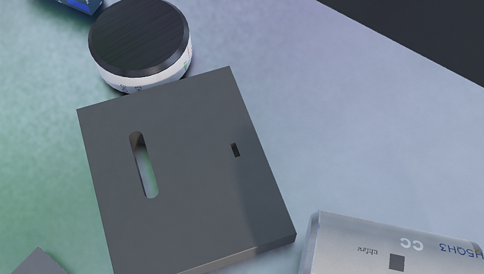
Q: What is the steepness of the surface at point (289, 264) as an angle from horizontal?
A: 0 deg.
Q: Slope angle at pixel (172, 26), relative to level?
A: 0 deg.
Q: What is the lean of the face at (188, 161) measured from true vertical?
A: 90 deg.
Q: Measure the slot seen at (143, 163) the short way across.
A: 1.1 cm.
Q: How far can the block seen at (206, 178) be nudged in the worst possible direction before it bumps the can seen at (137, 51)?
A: 0.5 cm.
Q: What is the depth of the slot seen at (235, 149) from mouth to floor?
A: 0.8 cm.
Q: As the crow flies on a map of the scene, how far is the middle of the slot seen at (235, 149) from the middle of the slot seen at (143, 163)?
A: 7.0 cm.
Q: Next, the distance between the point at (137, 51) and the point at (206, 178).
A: 12.2 cm.
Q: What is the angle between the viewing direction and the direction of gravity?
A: 27 deg.
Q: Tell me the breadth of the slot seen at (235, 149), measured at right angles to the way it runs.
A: 0.4 cm.
